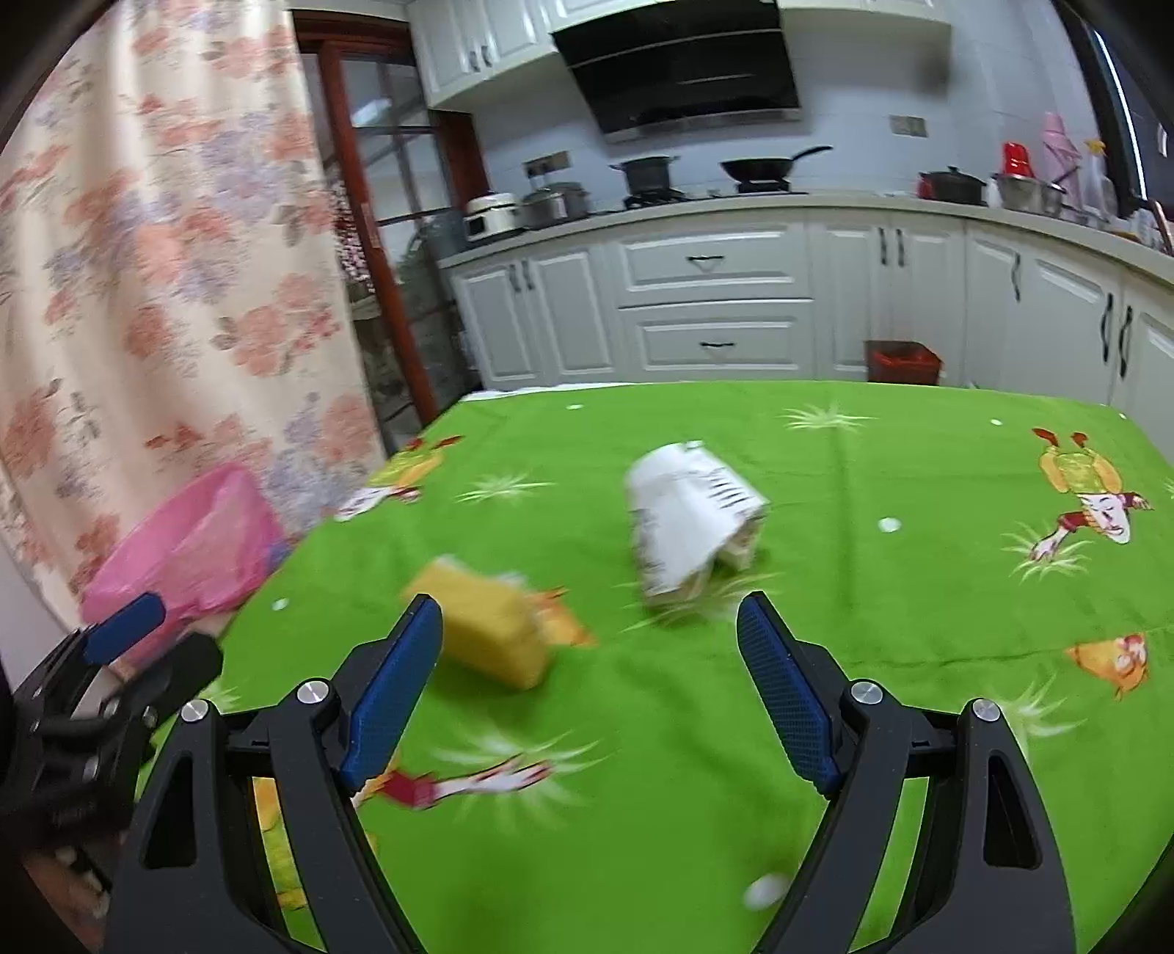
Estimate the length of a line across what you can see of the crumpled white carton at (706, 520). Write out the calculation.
True span ≈ 6.6 cm
Edge pixels: (632, 533), (765, 511)
Span in the image = √((765 − 632)² + (533 − 511)²) = 135 px
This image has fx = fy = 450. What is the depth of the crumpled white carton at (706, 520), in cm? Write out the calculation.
Distance from the camera = focal length × true span / span in the image = 450 × 6.6 / 135 = 22.0 cm
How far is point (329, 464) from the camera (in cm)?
66.7
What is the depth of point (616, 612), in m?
0.218
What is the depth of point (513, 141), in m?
1.832
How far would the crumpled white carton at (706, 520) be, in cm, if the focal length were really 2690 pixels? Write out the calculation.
Distance from the camera = focal length × true span / span in the image = 2690 × 6.6 / 135 = 131.5 cm
